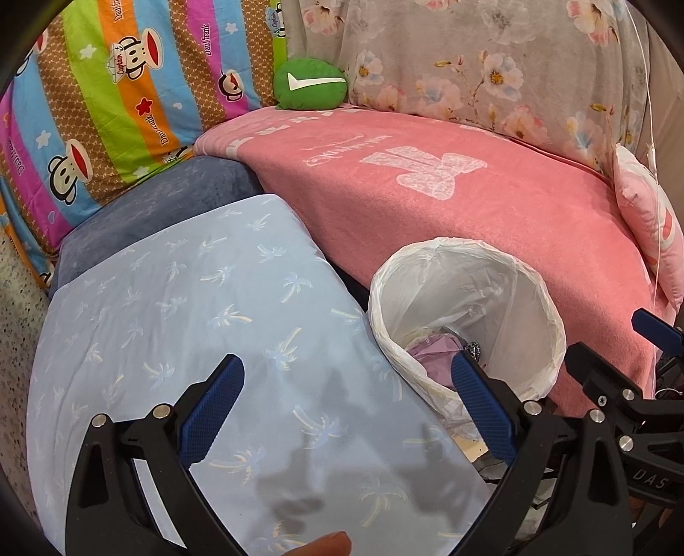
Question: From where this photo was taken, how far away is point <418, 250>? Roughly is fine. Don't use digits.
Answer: thirty-five centimetres

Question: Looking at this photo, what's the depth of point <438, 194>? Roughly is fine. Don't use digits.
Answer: forty-one centimetres

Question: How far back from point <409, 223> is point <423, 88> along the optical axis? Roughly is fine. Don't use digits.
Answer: thirty-eight centimetres

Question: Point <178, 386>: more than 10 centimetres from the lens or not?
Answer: yes

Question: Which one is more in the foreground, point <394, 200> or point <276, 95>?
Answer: point <394, 200>

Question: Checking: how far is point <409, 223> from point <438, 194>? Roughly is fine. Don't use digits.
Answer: seven centimetres

